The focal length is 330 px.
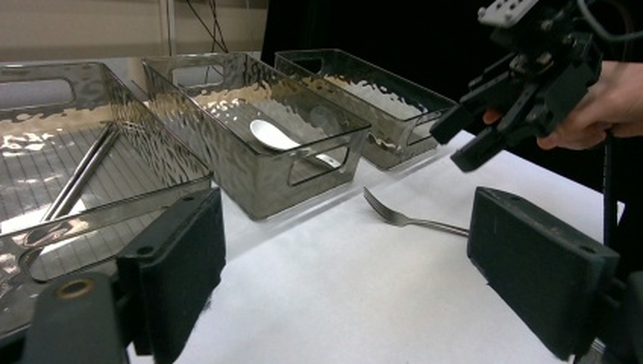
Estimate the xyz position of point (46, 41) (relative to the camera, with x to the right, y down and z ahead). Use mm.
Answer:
(-1009, -515, 1197)

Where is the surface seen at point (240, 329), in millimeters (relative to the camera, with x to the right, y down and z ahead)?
(-58, 104, 232)

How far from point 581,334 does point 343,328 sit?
0.201 meters

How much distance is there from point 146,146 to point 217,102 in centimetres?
18.8

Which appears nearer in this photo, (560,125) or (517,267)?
(517,267)

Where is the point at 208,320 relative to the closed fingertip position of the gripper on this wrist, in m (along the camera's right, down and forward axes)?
(-0.090, 0.091, 0.119)

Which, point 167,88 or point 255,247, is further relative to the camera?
point 167,88

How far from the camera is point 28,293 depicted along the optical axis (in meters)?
0.194

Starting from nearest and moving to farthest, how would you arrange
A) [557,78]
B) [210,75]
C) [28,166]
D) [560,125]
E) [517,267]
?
[517,267], [557,78], [560,125], [28,166], [210,75]

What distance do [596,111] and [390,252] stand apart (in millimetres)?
206

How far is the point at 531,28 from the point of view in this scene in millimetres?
249

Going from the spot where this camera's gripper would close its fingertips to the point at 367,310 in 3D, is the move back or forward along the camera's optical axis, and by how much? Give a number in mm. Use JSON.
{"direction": "forward", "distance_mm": 151}

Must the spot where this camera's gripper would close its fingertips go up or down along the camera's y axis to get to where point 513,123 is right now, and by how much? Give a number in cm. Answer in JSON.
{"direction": "up", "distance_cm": 5.4}

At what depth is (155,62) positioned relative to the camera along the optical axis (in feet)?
1.394

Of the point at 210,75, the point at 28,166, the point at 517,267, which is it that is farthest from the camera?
the point at 210,75

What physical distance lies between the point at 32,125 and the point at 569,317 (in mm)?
488

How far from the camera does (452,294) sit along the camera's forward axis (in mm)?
293

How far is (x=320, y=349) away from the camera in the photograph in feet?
0.759

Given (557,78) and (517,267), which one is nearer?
(517,267)

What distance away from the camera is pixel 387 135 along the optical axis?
0.421 meters

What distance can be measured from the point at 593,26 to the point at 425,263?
0.232 metres

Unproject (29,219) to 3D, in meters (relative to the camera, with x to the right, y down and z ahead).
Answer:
(-0.242, 0.031, 0.270)

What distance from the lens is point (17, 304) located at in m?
0.193

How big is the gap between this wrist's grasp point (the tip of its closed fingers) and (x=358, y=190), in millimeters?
285

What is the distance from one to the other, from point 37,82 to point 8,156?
0.331ft

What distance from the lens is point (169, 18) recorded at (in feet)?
4.755

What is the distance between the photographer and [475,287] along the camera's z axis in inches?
12.05
